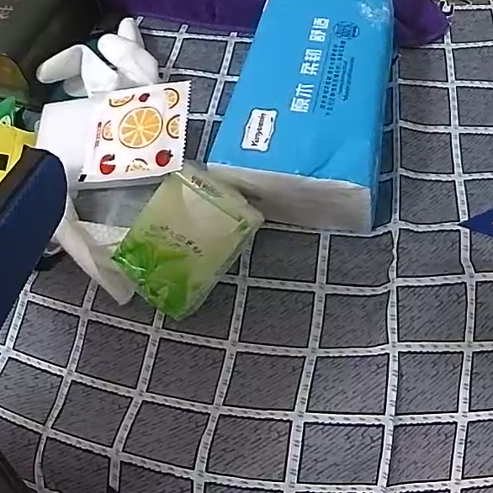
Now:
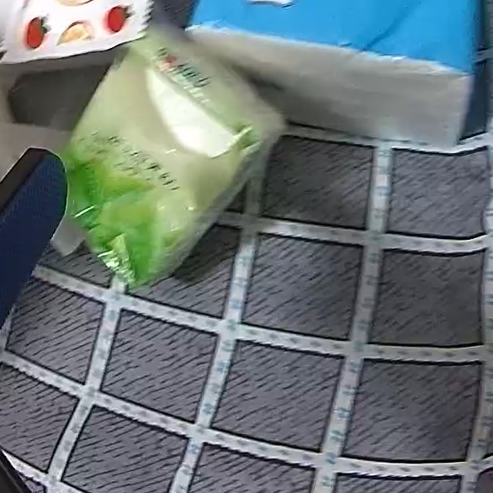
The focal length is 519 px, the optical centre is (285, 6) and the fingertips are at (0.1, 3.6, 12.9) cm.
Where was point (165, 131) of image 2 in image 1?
[193, 223]
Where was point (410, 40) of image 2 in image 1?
[334, 170]
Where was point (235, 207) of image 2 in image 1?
[233, 271]
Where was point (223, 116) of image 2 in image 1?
[229, 212]
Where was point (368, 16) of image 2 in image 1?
[310, 157]
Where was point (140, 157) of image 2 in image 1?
[180, 238]
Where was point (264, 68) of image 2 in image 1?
[250, 187]
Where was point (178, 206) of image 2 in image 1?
[202, 266]
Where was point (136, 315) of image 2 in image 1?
[170, 341]
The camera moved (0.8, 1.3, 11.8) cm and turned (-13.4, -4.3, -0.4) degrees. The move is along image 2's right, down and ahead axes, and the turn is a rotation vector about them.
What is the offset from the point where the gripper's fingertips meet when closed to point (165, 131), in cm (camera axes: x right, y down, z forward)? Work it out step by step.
In image 1: (193, 223)
Lens distortion: too large to triangulate
Depth ≈ 14.3 cm
Right of the camera ≈ -3.5 cm
Down from the camera ≈ 3.6 cm
From the fingertips = (right, down, depth) - fingertips = (-3.5, 3.6, 14.3) - (0.1, 3.6, 12.9) = (-3.6, 0.0, 1.4) cm
Between the fingers? maybe
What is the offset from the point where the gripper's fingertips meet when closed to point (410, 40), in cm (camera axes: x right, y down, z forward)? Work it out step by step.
In image 1: (334, 170)
Lens distortion: small
Without the rotation = (334, 170) rotated by (13.4, 4.3, 0.4) degrees = (370, 45)
Disparity in x = 370 - 410 = -40 px
Pixels from centre = 370 - 285 = 85 px
Depth = (focal length * move right - pixels from centre * move ahead) / disparity = (519 * 0.8 - 85 * 11.8) / (-40) = (415.2 - 1003) / (-40) = -587.8 / (-40) = 14.7 cm
Right of the camera = (x - centre x) * depth / focal length = (410 - 285) * 14.7 / 519 = 3.5 cm
Down from the camera = (y - centre y) * depth / focal length = (40 - 6) * 14.7 / 519 = 1.0 cm
From the fingertips = (right, down, depth) - fingertips = (3.5, 1.0, 14.7) - (0.1, 3.6, 12.9) = (3.4, -2.6, 1.8) cm
Between the fingers? no
